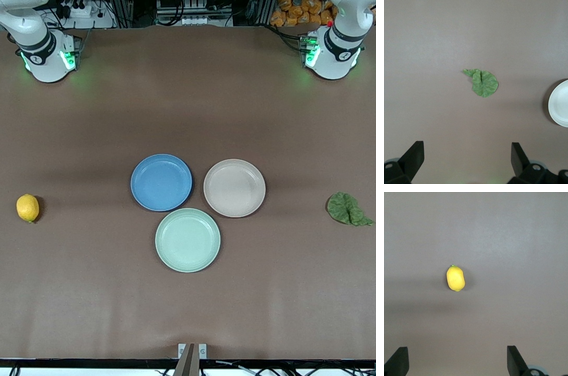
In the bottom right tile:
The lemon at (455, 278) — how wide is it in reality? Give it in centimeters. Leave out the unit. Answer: 6
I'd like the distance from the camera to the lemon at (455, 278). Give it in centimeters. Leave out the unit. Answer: 56
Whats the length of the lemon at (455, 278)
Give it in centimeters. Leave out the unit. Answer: 9
